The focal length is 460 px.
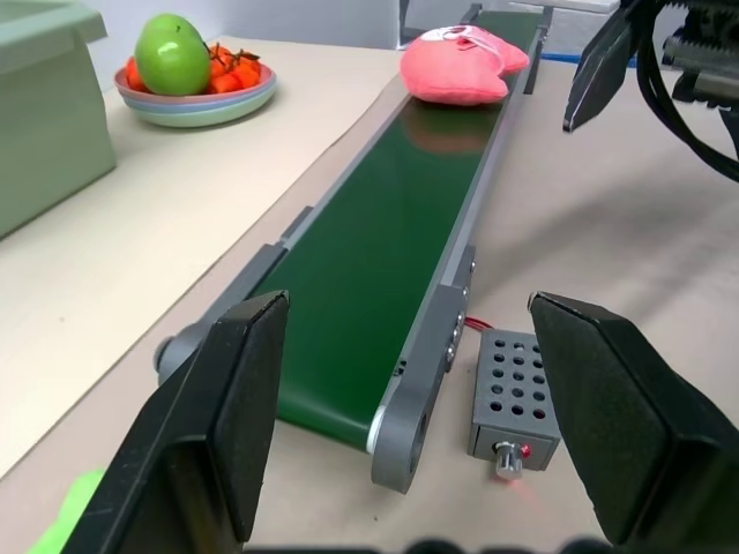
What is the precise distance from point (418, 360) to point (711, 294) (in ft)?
0.775

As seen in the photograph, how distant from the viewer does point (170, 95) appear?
468 millimetres

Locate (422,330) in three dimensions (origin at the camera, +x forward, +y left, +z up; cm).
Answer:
(19.7, -2.3, -2.3)

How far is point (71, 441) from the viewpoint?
0.773 feet

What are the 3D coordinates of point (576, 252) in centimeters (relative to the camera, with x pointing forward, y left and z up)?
(32.7, -14.9, 1.9)

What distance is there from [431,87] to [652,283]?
0.229 meters

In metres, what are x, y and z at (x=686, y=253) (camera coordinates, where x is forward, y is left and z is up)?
(0.325, -0.229, 0.018)

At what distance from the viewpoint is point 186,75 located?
1.509ft

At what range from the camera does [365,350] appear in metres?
0.191

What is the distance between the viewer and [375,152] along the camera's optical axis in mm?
323

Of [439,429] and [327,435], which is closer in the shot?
[327,435]

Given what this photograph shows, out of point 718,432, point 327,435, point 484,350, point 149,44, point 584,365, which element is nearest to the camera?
point 718,432

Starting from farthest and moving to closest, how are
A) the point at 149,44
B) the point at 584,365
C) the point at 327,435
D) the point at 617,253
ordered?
the point at 149,44, the point at 617,253, the point at 327,435, the point at 584,365

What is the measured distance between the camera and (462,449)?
223 millimetres

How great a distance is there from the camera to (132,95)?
47.5cm

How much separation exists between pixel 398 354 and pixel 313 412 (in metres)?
0.042

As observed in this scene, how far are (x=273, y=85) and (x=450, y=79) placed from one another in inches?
9.40

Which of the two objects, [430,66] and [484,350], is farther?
[430,66]

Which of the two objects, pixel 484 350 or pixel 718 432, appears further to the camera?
pixel 484 350

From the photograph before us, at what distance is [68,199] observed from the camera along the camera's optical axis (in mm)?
406

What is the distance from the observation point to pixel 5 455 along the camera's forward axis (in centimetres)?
23.0

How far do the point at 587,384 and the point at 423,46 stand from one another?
38.9 centimetres

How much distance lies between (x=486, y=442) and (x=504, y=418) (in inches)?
0.65
